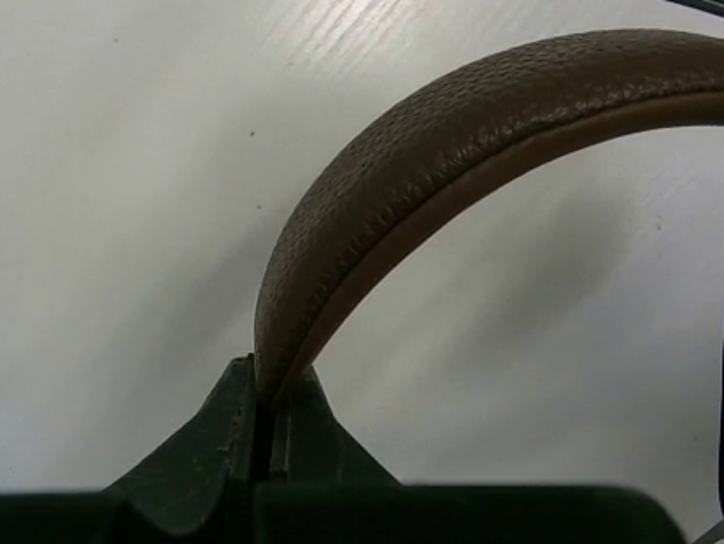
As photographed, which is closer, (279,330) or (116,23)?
(279,330)

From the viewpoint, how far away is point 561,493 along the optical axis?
0.035 metres

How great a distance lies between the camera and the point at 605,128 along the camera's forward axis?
10.2 cm

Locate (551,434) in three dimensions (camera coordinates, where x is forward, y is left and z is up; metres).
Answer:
(0.300, -0.081, -0.070)

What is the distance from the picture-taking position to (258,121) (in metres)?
0.258

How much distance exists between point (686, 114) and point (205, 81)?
189 mm

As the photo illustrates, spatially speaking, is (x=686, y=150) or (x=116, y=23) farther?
(x=686, y=150)

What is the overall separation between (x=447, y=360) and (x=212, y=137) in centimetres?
13.0

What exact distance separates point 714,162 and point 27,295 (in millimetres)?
275

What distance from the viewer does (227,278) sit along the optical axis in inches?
10.75

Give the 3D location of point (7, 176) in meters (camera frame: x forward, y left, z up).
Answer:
(0.257, 0.138, 0.037)

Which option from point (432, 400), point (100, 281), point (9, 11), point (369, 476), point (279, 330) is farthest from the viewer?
point (432, 400)

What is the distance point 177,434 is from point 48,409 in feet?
0.708

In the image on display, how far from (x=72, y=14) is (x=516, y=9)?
6.32 inches

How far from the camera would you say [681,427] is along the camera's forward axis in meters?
0.303

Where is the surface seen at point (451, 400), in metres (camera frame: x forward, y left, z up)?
(0.293, -0.037, -0.055)

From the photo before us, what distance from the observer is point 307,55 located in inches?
9.96

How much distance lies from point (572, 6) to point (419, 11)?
2.15 inches

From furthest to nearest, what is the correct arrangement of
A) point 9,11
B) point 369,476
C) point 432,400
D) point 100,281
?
1. point 432,400
2. point 100,281
3. point 9,11
4. point 369,476

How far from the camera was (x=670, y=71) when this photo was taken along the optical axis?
10.3 cm

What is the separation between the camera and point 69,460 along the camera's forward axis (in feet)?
0.952

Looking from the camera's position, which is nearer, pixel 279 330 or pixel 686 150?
pixel 279 330

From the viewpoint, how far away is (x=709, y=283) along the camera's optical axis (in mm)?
286
